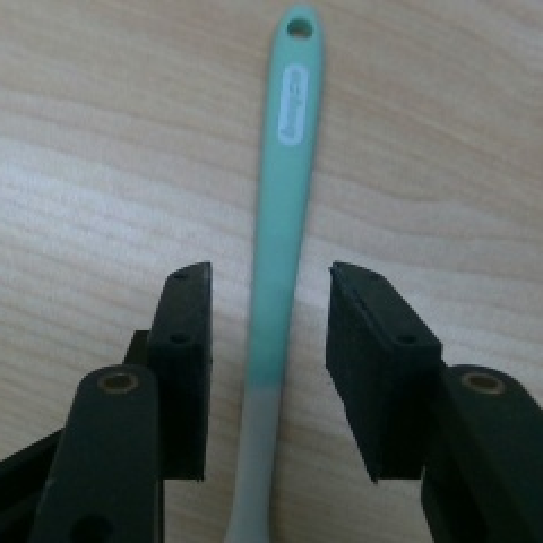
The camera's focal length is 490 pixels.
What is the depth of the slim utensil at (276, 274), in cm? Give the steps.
Physical size ≈ 1.1 cm
Endpoints: (251, 272), (294, 276)
Size in the image = √((294 - 251)² + (276 - 272)²) = 43 px
Depth = focal length × physical size / size in the image = 490 × 1.1 / 43 = 12.5 cm
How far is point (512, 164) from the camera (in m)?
0.141
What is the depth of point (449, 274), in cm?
13.5
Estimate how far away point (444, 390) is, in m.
0.070
